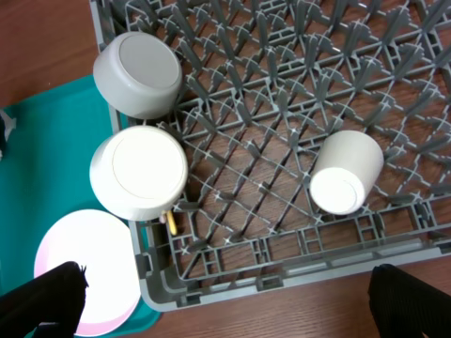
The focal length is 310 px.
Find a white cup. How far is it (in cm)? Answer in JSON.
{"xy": [136, 65], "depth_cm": 37.6}
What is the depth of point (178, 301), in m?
0.354
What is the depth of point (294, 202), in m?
0.423
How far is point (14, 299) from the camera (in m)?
0.067
